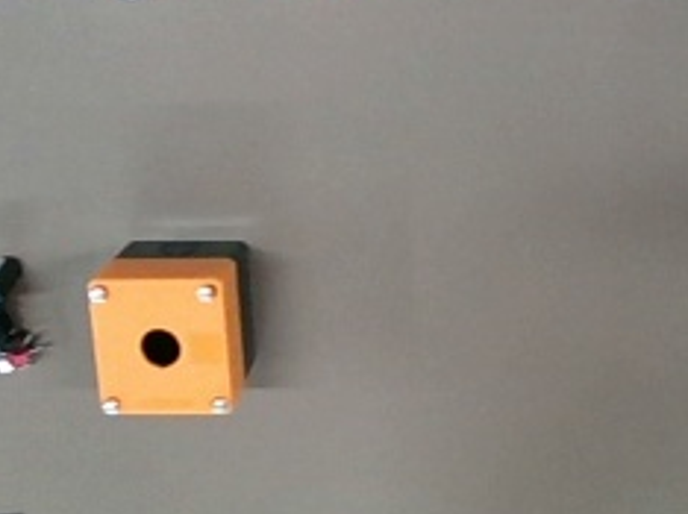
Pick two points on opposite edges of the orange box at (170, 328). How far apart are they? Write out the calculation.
Real size: about 8.3 cm
Endpoints: (92, 328), (251, 328)
Apparent size = 251 - 92 = 159 px
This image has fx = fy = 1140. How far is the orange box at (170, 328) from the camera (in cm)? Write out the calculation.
Depth = focal length * real size / apparent size = 1140 * 8.3 / 159 = 59.5 cm
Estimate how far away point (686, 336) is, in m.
0.650
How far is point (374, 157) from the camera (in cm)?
63.3
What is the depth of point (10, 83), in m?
0.632
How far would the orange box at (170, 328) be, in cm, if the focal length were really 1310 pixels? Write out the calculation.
Depth = focal length * real size / apparent size = 1310 * 8.3 / 159 = 68.4 cm
